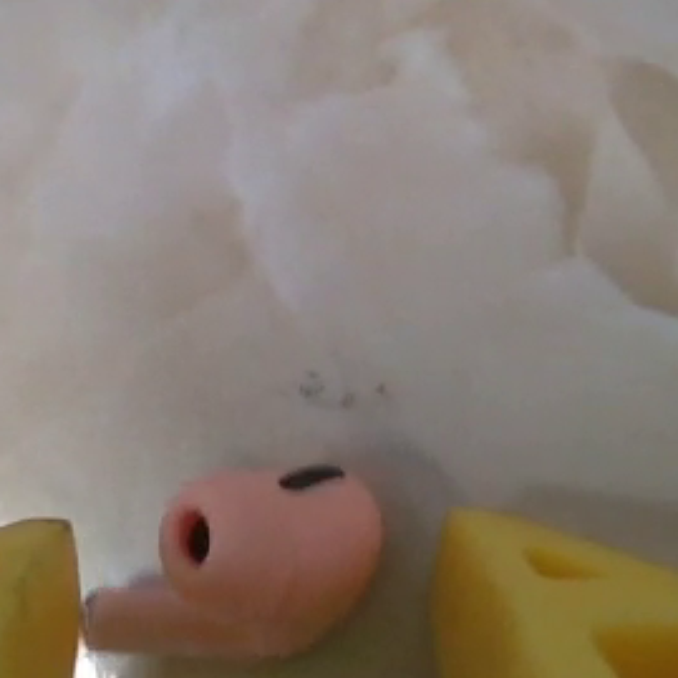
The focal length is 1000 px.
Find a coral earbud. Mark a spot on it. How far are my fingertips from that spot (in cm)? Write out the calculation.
Where the fingertips would meet: at (266, 569), depth ≈ 9.3 cm
Coral earbud: at (268, 555), depth ≈ 8.7 cm
Ahead = object depth − fingertip depth = 8.7 − 9.3 = -0.6 cm
Right of the fingertips ≈ 0.0 cm
Down from the fingertips ≈ -0.4 cm
Straight-line distance = √(ahead² + right² + down²) = √((-0.6)² + 0.0² + (-0.4)²) = 0.7 cm
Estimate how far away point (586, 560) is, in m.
0.080
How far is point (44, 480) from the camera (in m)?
0.111
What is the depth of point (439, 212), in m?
0.103
